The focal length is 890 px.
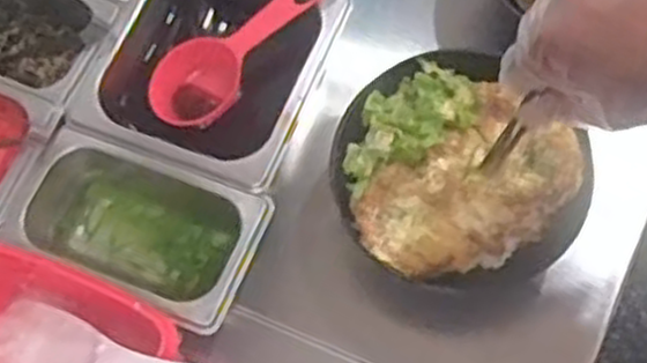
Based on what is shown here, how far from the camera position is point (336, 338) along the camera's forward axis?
0.659 m

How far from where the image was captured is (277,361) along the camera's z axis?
2.154ft

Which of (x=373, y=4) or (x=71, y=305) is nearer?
(x=71, y=305)

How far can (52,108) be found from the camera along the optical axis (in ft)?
2.214

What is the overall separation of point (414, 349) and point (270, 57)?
0.256 meters

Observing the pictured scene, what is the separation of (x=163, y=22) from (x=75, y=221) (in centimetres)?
16.8

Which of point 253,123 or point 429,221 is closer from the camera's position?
point 429,221

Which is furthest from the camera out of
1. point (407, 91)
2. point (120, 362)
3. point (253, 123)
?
point (253, 123)

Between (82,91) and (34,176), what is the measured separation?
0.071 m

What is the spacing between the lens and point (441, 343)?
666 mm

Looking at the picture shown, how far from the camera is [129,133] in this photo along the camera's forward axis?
0.658m

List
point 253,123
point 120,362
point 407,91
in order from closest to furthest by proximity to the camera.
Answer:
point 120,362 < point 407,91 < point 253,123

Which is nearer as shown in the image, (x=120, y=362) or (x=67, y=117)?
(x=120, y=362)

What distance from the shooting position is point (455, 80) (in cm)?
65.1

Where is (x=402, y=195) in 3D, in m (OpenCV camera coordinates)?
(0.055, 0.010, 0.614)

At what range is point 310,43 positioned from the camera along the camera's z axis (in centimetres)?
71.1

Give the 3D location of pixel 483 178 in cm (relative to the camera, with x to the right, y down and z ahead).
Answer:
(11.2, -0.2, 61.5)

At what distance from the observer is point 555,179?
0.613 m

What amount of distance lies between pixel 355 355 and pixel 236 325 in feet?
0.302

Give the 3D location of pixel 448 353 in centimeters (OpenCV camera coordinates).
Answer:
(9.5, 13.0, 66.0)

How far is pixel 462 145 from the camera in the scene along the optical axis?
632 mm

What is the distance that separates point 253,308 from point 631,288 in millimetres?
944

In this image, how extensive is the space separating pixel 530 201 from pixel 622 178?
0.294 ft
